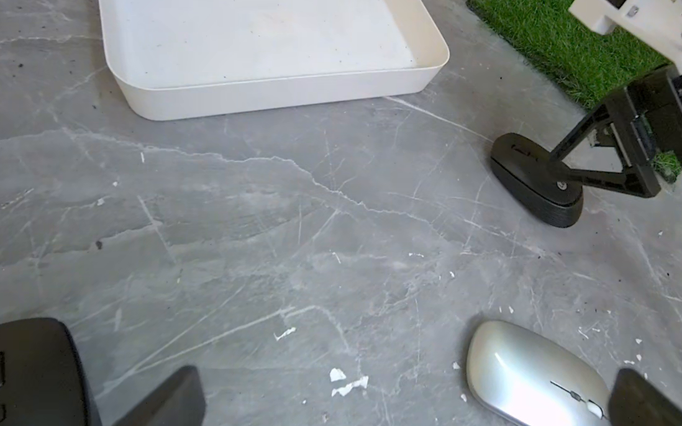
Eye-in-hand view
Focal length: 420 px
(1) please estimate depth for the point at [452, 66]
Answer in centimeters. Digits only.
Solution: 43.3
